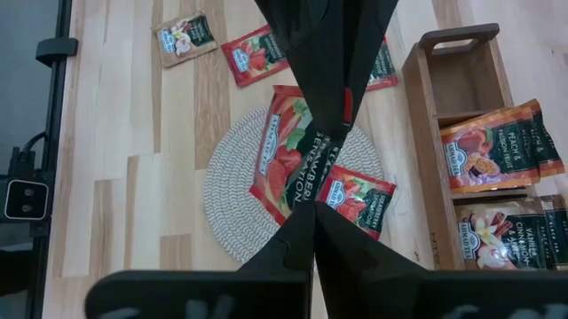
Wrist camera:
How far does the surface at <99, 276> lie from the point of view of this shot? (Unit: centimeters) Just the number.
32.7
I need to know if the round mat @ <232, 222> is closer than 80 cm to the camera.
yes
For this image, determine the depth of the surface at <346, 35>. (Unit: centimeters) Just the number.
9.9
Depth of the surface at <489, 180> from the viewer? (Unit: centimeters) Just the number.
25.1
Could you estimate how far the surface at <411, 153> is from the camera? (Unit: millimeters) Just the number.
317
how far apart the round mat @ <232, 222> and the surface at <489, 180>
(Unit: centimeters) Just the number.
25.2
